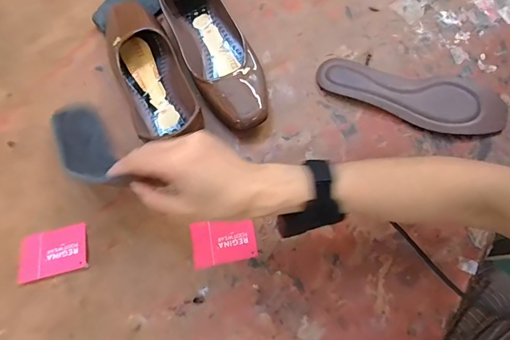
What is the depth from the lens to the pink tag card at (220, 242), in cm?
43.9
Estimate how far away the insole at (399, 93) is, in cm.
49.8
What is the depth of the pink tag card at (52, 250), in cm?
43.0
